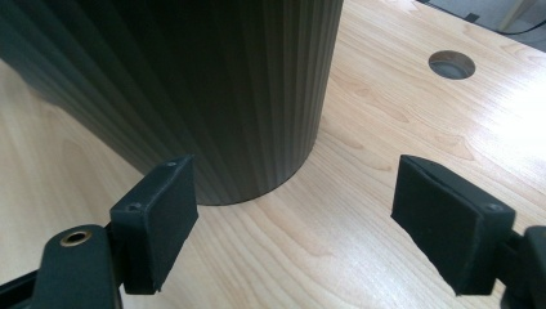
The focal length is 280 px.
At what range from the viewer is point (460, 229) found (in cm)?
7.0

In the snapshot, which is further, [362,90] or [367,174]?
[362,90]

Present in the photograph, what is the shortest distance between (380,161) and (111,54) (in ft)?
0.748

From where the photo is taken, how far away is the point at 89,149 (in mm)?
302

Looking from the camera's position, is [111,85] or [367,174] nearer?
[111,85]

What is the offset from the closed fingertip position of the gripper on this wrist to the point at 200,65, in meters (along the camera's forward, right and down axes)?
(0.013, -0.041, -0.049)

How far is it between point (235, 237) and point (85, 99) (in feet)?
0.495

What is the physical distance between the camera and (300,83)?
171 millimetres

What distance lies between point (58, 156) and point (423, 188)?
353 millimetres

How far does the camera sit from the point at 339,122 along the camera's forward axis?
29.0cm

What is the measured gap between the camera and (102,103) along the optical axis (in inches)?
5.54

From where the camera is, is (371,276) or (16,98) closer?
(371,276)

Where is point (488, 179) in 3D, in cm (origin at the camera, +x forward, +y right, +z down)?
(24.3, 19.1, 2.1)

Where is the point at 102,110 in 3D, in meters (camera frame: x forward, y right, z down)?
(0.146, -0.089, -0.024)

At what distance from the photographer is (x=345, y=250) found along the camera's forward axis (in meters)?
0.222

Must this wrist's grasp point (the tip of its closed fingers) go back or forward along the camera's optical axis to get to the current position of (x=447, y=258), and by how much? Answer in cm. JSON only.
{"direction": "back", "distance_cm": 3.8}

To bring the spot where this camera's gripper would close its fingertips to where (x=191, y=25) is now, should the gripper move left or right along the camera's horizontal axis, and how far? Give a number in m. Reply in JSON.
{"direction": "left", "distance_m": 0.041}

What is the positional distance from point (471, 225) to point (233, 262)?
19.1cm

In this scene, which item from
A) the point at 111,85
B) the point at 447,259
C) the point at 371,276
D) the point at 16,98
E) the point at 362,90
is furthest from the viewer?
the point at 16,98

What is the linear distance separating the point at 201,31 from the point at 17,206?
292 mm

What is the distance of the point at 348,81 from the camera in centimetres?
32.1

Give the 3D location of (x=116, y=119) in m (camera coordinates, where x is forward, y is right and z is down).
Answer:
(0.151, -0.084, -0.020)

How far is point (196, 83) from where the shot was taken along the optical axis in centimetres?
13.3

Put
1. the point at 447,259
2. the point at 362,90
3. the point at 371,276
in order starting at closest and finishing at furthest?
the point at 447,259 < the point at 371,276 < the point at 362,90

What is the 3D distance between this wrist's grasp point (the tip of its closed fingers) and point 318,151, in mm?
166

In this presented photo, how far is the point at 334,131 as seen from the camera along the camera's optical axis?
0.930 ft

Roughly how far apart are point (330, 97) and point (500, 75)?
0.189 m
